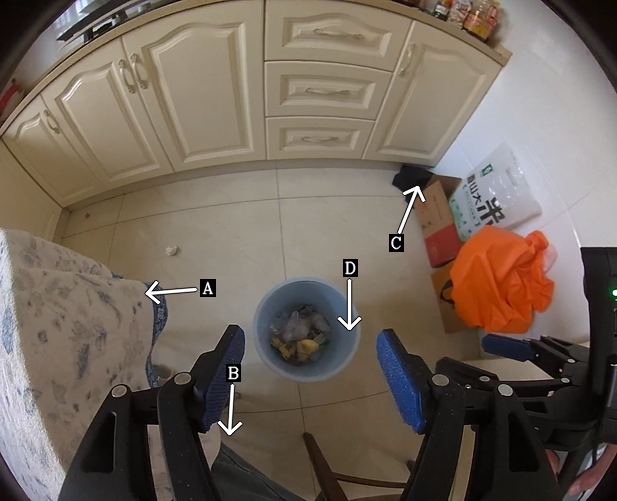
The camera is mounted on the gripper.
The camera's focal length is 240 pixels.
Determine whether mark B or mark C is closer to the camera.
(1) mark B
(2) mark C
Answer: (1)
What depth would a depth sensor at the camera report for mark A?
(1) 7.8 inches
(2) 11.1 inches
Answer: (2)
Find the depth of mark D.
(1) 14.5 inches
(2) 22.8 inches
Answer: (2)
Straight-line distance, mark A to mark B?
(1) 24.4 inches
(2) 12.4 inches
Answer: (1)
